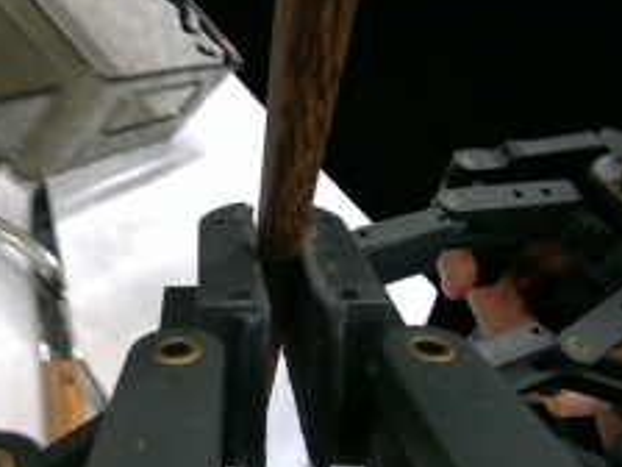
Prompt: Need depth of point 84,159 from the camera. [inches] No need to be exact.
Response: 12 inches.

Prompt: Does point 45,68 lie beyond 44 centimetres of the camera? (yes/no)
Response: No.

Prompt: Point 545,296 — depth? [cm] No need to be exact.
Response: 25 centimetres.

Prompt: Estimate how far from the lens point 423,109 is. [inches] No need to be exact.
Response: 42 inches.

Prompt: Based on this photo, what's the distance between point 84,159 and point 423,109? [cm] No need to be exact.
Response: 84 centimetres.

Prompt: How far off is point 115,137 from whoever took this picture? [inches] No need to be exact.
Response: 13 inches.

